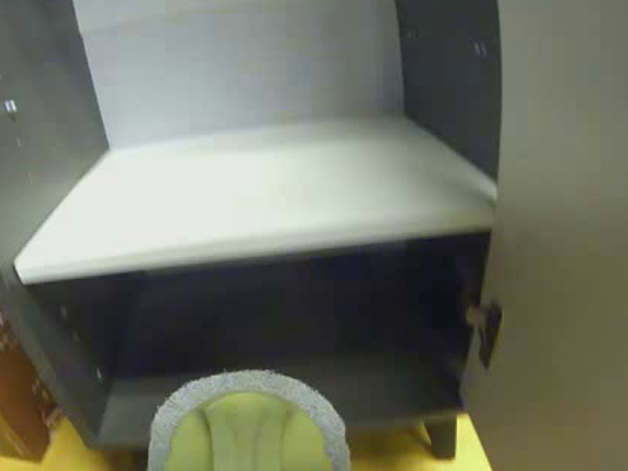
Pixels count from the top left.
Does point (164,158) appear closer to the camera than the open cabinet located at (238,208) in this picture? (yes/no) No.
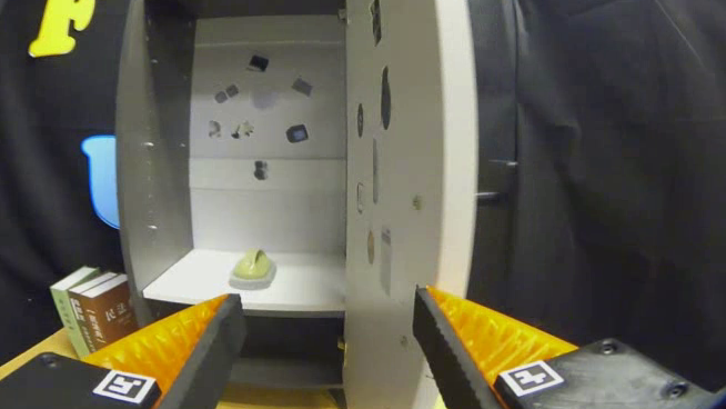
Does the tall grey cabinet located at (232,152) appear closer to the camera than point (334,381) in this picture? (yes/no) No.
